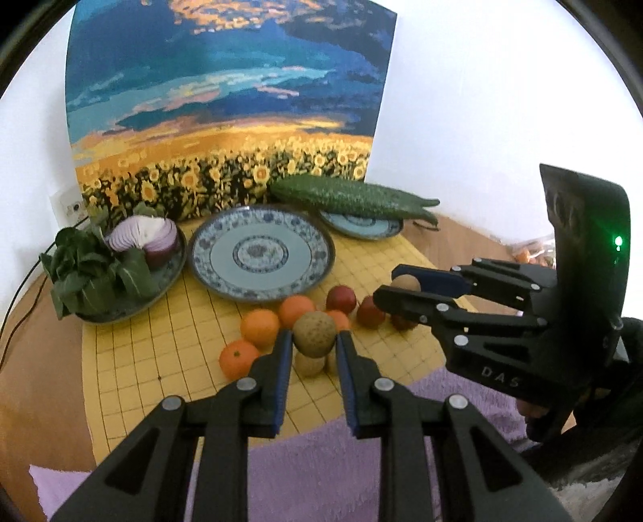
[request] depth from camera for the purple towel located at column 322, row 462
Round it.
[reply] ~0.14 m
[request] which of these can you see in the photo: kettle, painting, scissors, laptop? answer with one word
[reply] painting
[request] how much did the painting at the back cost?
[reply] can't tell what it cost from a photo.
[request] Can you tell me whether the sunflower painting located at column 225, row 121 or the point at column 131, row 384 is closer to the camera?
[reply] the point at column 131, row 384
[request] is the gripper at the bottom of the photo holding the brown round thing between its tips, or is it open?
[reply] can't tell for sure, tips are apart
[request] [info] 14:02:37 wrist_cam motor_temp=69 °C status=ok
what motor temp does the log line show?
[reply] 69 °c
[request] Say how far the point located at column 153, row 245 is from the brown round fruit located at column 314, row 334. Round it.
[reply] ~0.21 m
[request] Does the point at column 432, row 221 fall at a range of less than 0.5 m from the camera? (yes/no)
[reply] yes
